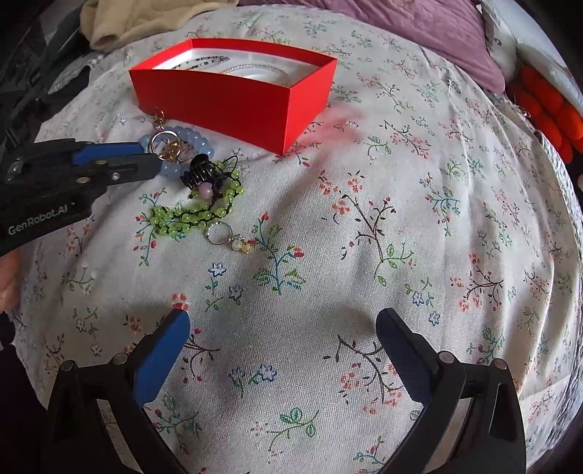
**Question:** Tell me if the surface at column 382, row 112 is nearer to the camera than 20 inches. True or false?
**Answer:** True.

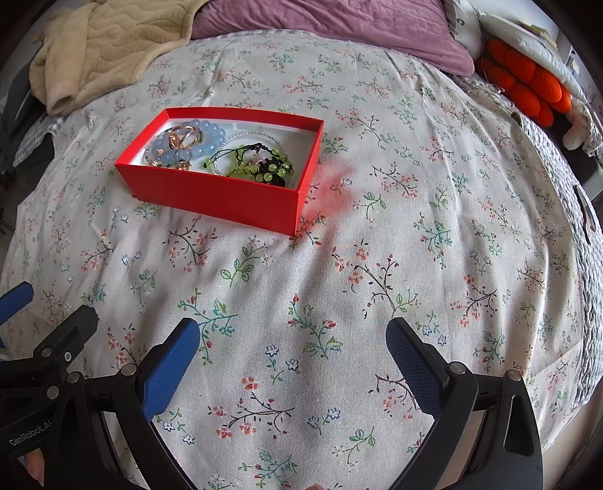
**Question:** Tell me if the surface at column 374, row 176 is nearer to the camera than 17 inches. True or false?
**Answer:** True.

